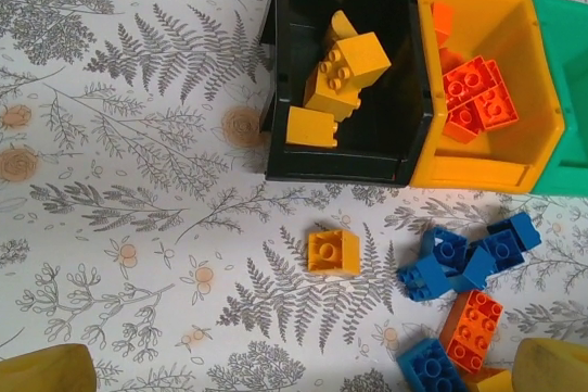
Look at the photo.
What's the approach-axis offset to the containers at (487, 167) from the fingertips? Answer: 10.5 in
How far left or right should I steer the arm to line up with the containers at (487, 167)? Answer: Right 6.3 in
